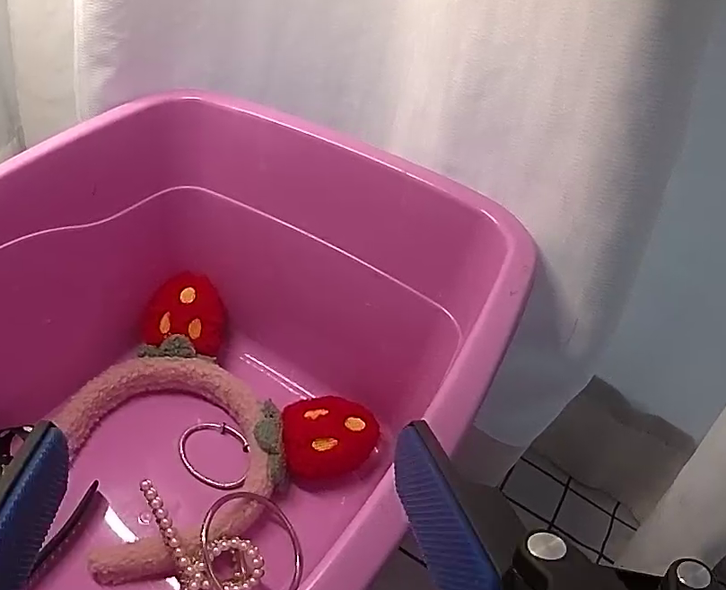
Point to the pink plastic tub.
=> x=14, y=247
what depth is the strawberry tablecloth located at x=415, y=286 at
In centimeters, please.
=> Not found.
